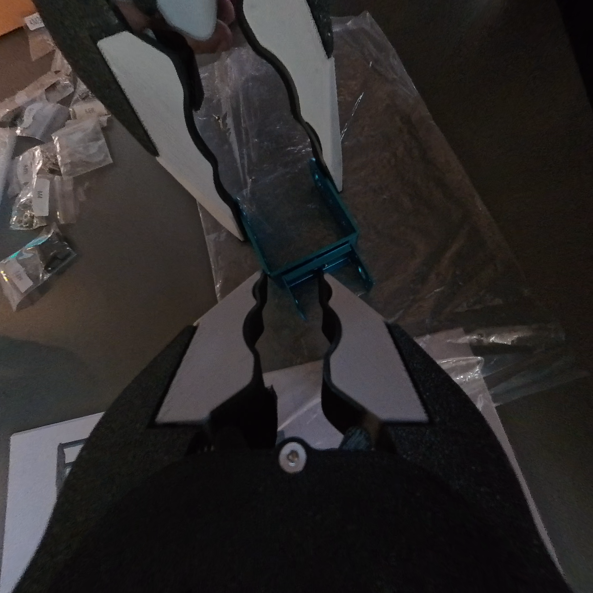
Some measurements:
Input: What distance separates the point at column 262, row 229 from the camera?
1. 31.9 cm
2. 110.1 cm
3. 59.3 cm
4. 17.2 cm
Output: 4.
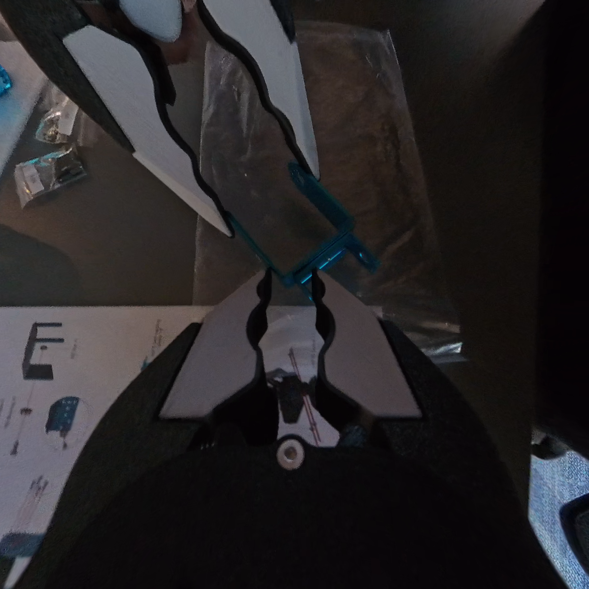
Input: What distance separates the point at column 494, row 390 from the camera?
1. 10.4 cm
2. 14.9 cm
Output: 2.
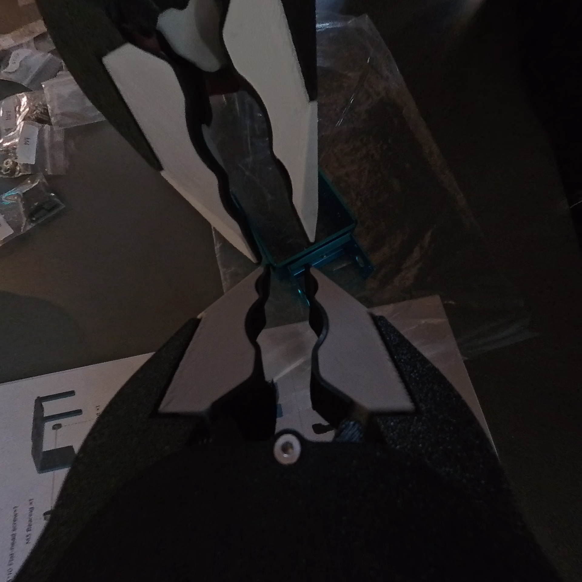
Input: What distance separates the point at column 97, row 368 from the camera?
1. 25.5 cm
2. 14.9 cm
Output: 2.
